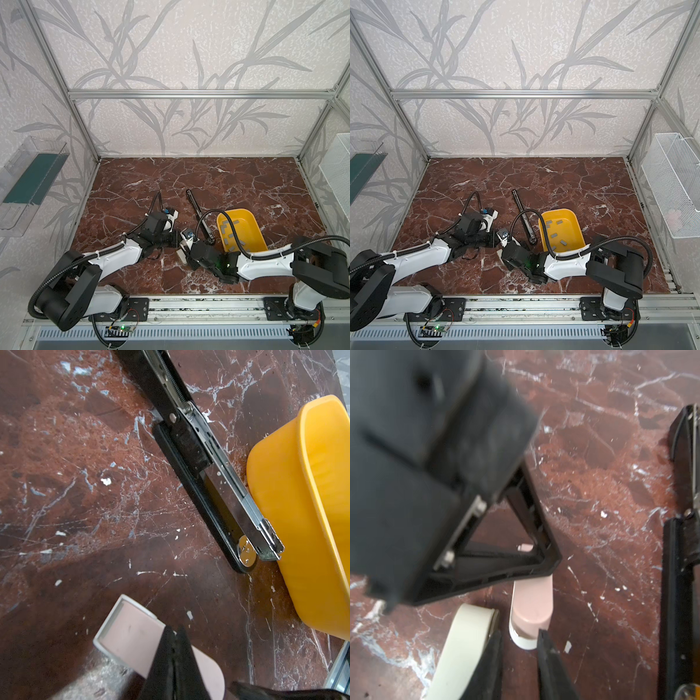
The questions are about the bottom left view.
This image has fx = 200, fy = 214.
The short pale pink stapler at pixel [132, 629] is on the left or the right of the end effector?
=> Left!
